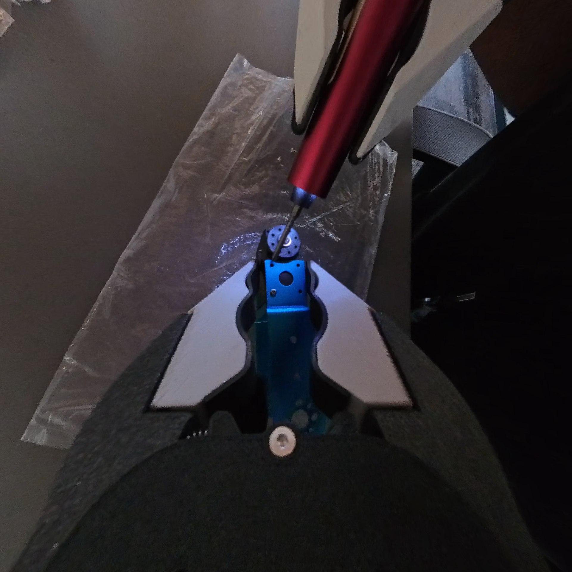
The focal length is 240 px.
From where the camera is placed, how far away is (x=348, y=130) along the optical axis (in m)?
0.094

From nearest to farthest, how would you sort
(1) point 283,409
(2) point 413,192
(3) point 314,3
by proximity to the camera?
(3) point 314,3 → (1) point 283,409 → (2) point 413,192

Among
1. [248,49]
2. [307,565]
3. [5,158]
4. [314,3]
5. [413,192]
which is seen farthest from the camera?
[413,192]

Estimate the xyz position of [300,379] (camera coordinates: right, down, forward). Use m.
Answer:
(0.007, 0.045, 0.114)

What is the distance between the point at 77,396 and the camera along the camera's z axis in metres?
0.137

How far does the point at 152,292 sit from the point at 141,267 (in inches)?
0.74

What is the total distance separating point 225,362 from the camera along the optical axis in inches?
2.89

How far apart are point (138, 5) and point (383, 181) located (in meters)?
0.257

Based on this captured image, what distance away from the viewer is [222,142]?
0.634 ft

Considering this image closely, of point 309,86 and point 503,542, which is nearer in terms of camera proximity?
point 503,542

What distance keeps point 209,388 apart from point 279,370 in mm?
53

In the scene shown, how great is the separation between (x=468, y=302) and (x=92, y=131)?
1.094 ft

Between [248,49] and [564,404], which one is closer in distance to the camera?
[564,404]

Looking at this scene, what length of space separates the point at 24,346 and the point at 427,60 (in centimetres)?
23.3

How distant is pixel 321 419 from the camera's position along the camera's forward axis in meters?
0.113

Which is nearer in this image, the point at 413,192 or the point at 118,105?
the point at 118,105

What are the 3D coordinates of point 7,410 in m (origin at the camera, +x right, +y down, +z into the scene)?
(-0.149, 0.066, 0.128)

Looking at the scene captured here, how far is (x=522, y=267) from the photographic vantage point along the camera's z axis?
0.191 meters

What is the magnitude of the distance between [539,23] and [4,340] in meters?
0.441

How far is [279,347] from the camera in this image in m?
0.116

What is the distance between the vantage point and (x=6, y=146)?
15.5cm

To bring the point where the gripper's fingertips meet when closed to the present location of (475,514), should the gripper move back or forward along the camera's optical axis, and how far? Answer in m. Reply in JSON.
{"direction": "back", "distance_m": 0.110}

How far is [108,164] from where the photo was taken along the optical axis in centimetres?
16.8

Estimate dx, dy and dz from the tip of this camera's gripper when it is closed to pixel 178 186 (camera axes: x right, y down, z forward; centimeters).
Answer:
(-7.9, -5.9, 2.4)

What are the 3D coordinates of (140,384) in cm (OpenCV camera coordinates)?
(-4.1, 2.7, 6.7)

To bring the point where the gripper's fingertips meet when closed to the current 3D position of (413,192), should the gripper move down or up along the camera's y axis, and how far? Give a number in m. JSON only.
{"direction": "up", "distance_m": 0.169}

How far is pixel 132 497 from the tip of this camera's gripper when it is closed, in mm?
124
